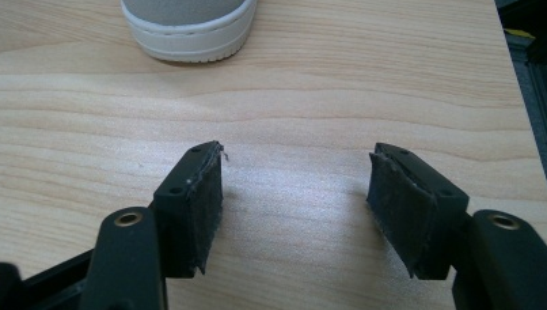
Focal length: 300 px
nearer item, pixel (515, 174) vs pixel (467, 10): pixel (515, 174)
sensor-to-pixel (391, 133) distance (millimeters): 124
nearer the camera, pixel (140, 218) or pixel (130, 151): pixel (140, 218)
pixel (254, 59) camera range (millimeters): 144
